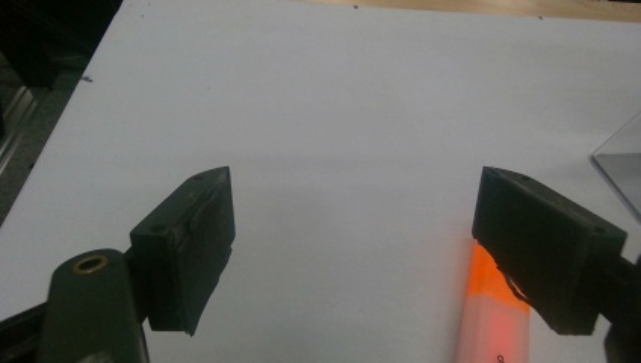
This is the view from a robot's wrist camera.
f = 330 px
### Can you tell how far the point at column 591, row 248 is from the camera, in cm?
6.8 centimeters

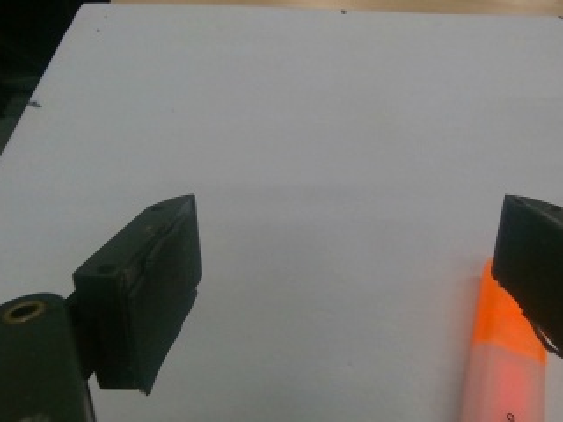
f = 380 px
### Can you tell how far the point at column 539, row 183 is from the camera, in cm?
20.2 centimeters

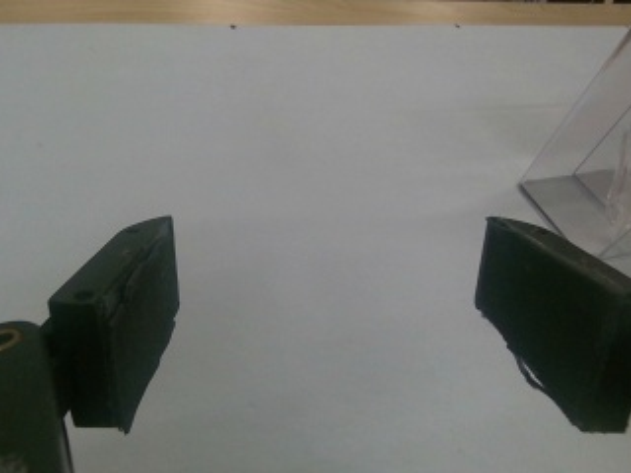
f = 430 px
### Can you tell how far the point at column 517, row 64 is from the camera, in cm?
36.2 centimeters

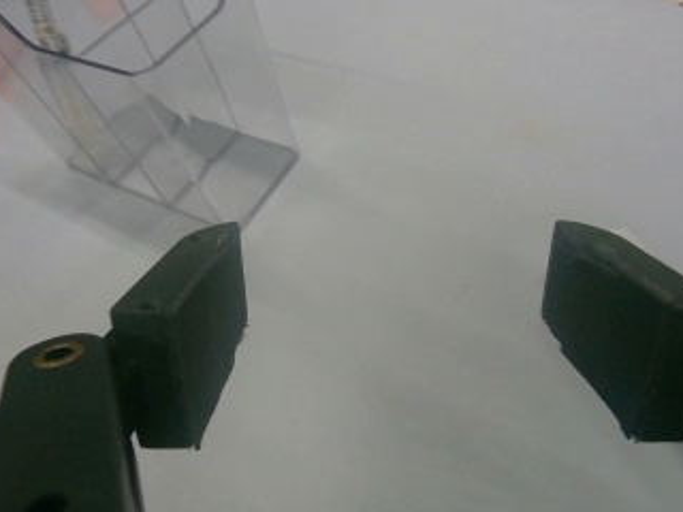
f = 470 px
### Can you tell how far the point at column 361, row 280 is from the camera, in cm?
19.3 centimeters

